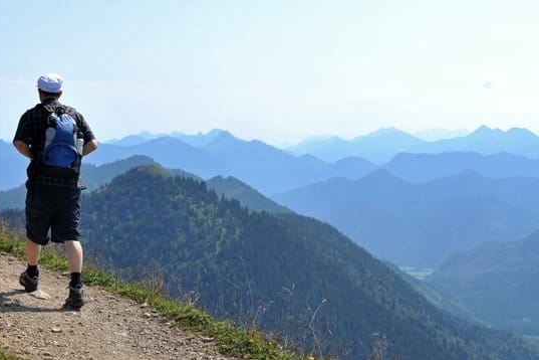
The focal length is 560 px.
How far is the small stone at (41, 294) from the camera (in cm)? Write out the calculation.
Edge pixels: (29, 293), (50, 298)
Real size ≈ 30.8 cm
Size in the image = √((50 - 29)² + (298 - 293)²) = 22 px
Depth = focal length · real size / size in the image = 560 · 30.8 / 22 = 784.0 cm
